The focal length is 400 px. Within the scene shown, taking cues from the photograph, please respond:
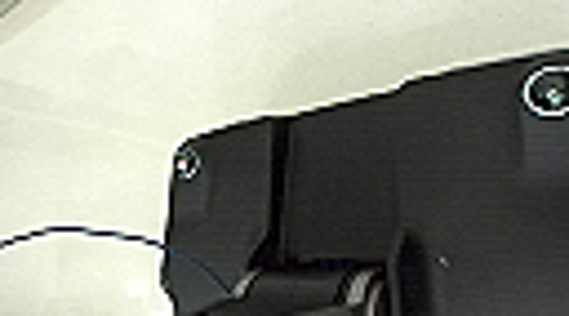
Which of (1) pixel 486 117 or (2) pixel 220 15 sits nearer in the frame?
(1) pixel 486 117

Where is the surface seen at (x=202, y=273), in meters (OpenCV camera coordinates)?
(-0.131, 0.185, 0.637)

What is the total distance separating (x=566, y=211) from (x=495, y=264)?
0.282 ft

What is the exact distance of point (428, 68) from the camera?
773 millimetres

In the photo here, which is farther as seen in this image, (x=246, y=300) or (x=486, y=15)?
(x=486, y=15)

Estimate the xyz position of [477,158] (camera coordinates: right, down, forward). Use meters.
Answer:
(0.215, 0.000, 0.443)

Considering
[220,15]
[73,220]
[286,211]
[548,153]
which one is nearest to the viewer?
[548,153]

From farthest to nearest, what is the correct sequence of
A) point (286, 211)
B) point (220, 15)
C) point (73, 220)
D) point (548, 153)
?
point (73, 220) → point (220, 15) → point (286, 211) → point (548, 153)

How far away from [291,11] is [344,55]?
194 millimetres

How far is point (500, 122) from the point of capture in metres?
0.439

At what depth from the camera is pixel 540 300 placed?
0.383 metres

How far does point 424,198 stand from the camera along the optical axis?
1.508ft

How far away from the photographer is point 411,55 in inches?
31.42

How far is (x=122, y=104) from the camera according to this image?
1.296m

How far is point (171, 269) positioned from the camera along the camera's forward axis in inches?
26.96

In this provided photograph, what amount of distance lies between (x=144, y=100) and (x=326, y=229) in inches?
34.46

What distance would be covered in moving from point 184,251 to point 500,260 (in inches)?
18.40

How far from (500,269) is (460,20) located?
52.3 cm

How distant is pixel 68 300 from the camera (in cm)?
128.3

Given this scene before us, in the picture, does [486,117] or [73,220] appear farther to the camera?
[73,220]

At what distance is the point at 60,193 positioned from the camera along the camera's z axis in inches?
57.00

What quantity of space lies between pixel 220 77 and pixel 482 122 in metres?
0.755

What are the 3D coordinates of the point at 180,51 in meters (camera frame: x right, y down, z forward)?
(-0.299, -0.306, 1.173)
